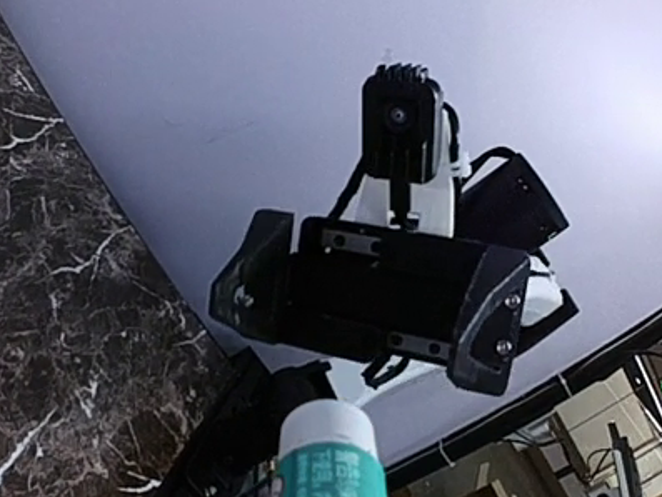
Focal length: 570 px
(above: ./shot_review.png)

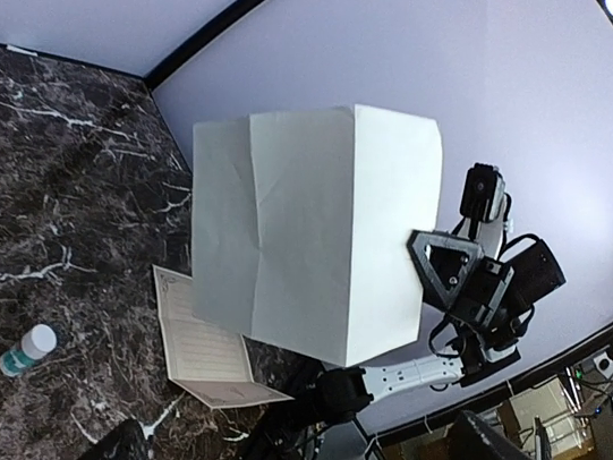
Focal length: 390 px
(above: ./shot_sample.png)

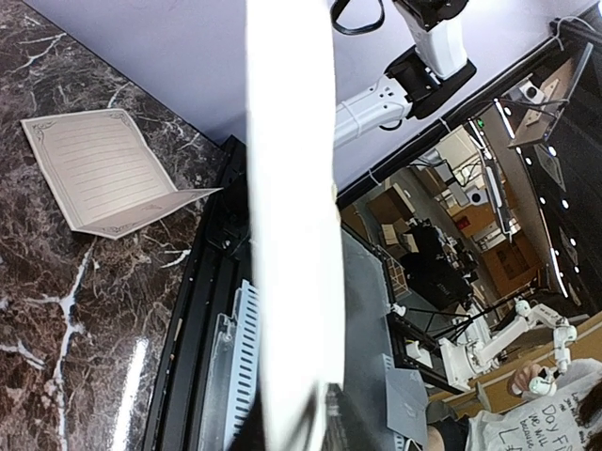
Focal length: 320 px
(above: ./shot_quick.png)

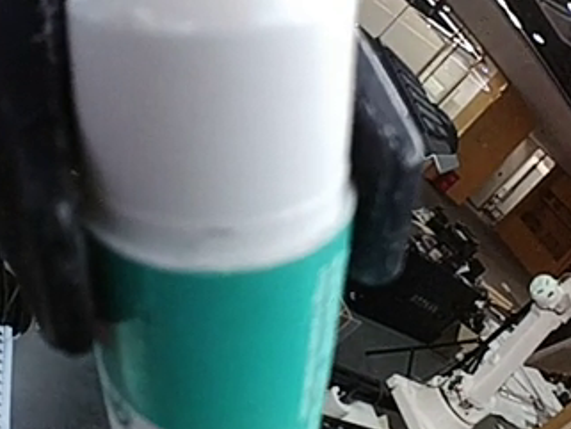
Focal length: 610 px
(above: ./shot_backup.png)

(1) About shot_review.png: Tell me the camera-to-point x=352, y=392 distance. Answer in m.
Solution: roughly 0.572 metres
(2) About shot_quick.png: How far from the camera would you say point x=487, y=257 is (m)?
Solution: roughly 4.441 metres
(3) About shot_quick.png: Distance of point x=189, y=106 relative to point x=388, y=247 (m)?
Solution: roughly 2.970 metres
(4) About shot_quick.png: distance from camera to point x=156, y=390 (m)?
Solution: roughly 0.274 metres
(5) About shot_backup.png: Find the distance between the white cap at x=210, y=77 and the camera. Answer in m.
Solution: roughly 0.037 metres
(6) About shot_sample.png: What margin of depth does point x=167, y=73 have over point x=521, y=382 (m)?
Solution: roughly 0.130 metres
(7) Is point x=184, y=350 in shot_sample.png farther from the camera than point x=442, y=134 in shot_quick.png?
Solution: no
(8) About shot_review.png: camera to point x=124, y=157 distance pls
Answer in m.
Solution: roughly 0.779 metres
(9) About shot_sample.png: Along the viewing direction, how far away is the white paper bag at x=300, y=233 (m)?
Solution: roughly 0.283 metres
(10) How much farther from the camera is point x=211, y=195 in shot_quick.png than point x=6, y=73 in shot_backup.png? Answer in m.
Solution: 0.465 metres
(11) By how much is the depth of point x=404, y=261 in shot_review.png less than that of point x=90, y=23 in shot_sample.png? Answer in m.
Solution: 0.272 metres
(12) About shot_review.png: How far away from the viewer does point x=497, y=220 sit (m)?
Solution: roughly 0.332 metres
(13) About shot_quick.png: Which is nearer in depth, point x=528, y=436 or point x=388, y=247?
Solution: point x=528, y=436
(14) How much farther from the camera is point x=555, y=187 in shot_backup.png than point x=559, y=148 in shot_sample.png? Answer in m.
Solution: 4.657 metres
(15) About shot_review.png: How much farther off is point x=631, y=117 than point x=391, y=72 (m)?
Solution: roughly 0.427 metres
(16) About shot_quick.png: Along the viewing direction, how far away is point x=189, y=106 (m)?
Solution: roughly 0.604 metres
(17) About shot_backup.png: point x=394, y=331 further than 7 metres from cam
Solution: no
